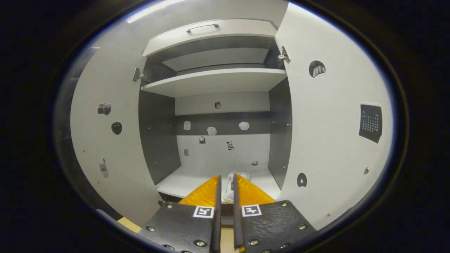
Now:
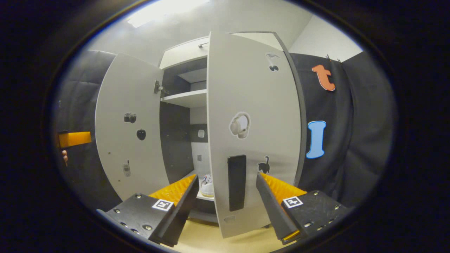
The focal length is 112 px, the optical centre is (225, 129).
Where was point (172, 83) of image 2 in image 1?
[155, 70]
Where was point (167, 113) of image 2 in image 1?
[147, 103]
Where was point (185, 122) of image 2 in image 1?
[169, 113]
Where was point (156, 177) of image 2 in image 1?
[138, 176]
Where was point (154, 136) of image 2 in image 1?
[133, 129]
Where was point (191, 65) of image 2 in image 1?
[178, 50]
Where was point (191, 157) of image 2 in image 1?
[177, 152]
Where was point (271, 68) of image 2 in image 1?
moved
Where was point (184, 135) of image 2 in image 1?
[168, 128]
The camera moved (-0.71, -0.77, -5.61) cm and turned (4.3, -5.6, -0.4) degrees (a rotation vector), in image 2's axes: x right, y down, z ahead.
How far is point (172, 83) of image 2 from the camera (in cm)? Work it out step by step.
In image 1: (155, 70)
Lens distortion: too large to triangulate
Estimated depth: about 45.4 cm
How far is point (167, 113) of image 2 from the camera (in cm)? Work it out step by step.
In image 1: (147, 103)
Lens distortion: too large to triangulate
Estimated depth: about 43.8 cm
